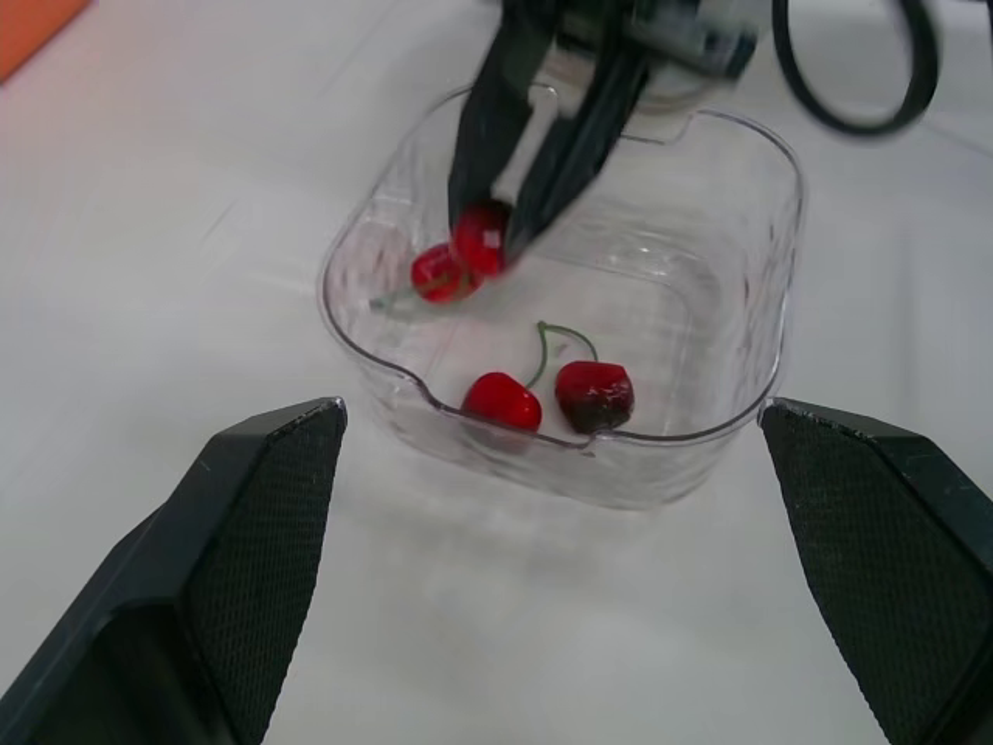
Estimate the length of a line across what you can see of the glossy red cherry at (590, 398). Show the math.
Actual size ~ 3.0 cm
Opposite edges: (556, 398), (633, 398)
Size in pixels = 633 - 556 = 77 px
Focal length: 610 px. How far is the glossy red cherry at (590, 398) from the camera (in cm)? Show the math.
Distance from the camera = focal length * actual size / size in pixels = 610 * 3.0 / 77 = 23.8 cm
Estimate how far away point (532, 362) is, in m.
0.268
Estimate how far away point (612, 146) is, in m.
0.181
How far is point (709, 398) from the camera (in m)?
0.257
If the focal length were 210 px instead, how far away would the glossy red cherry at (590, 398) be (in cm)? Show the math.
Distance from the camera = focal length * actual size / size in pixels = 210 * 3.0 / 77 = 8.2 cm
